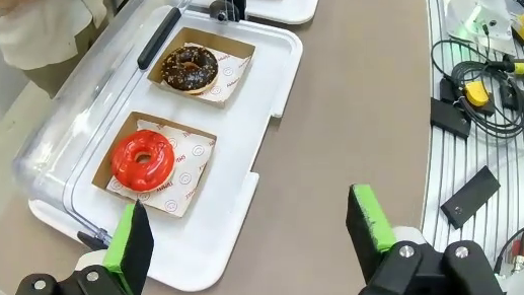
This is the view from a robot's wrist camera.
Input: Picture the camera frozen in place: which way must the red-iced donut at pixel column 142, row 160 move to reach the horizontal centre of the image?
Output: right
Input: Is the red-iced donut at pixel column 142, row 160 narrower than 20 cm or not?
Output: Yes.
Input: Work out the camera-relative left/right, up/down and forward/back move that takes the red-iced donut at pixel column 142, row 160 to the spot where the chocolate donut at pixel column 190, row 69 is. (Unit: centimeters) Positive means right and down and forward.
Output: 6.5, -13.7, 7.3
Input: Does the width of the chocolate donut at pixel column 190, row 69 exceed 4 cm?
Output: Yes.
